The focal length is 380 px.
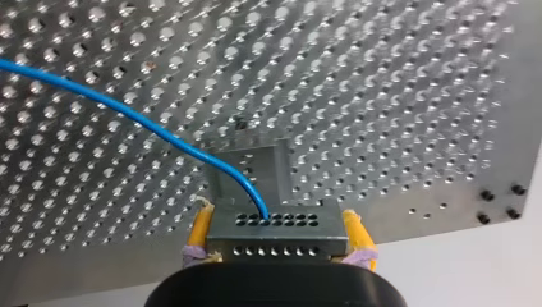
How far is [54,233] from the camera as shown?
0.33 m

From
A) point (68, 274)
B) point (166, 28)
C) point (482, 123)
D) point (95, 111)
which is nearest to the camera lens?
point (166, 28)

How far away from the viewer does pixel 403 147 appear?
31.4cm

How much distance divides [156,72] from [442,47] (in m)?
0.20

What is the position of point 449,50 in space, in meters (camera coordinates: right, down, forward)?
(0.125, -0.081, 0.274)

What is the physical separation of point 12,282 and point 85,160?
0.16 metres

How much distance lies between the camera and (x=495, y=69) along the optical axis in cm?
28.5

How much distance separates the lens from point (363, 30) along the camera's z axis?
26.2 centimetres

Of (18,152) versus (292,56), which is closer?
(292,56)

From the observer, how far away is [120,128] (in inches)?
11.21

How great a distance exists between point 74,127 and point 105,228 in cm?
9.7

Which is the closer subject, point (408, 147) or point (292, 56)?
point (292, 56)

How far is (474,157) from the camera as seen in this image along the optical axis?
327 mm

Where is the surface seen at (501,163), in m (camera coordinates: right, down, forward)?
(0.196, -0.001, 0.330)

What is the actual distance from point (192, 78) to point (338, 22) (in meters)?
0.11

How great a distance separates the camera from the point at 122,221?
13.07 inches

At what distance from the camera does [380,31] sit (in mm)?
263

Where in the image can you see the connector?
(275, 224)
